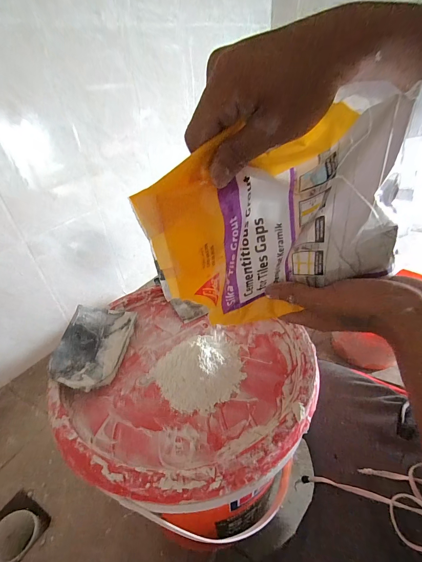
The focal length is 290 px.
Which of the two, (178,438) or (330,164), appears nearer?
(330,164)

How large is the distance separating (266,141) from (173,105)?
99.8 centimetres

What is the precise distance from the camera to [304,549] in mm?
309

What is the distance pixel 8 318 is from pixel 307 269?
2.704 feet

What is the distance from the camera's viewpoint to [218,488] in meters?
0.210

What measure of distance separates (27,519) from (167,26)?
1352 mm

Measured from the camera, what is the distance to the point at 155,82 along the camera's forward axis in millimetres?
1036

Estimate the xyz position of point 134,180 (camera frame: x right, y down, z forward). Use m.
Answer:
(-0.242, -0.294, 0.974)

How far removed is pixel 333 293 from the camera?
249mm

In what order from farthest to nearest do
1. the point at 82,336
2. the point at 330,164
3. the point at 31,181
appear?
the point at 31,181 → the point at 82,336 → the point at 330,164

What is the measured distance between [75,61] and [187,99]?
39.0 cm

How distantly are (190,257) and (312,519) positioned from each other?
0.381 meters

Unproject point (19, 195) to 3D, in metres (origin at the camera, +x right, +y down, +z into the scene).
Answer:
(-0.471, -0.194, 0.756)

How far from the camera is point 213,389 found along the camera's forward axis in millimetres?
286

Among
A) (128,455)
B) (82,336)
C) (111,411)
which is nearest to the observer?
(128,455)

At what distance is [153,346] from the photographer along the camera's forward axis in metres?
0.358

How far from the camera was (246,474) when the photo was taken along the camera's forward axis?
21.7 cm

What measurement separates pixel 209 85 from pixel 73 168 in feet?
2.522

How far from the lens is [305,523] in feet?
1.100

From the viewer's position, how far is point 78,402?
0.295 metres

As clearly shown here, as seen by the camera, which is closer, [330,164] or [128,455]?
[330,164]

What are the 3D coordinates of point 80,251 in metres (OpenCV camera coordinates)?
(-0.398, -0.073, 0.902)

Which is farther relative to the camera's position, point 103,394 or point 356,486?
point 356,486
